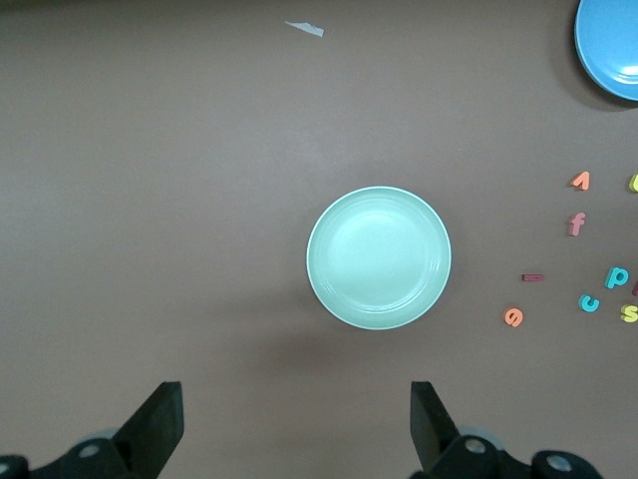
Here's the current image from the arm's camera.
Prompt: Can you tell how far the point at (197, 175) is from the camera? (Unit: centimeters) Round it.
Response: 54

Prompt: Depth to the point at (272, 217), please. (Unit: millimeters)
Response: 543

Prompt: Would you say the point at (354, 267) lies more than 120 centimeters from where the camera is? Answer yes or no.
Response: No.

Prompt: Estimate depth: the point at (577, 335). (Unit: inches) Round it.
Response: 22

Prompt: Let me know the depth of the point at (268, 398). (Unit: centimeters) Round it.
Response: 57

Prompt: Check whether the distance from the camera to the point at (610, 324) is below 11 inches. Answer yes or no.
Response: No.

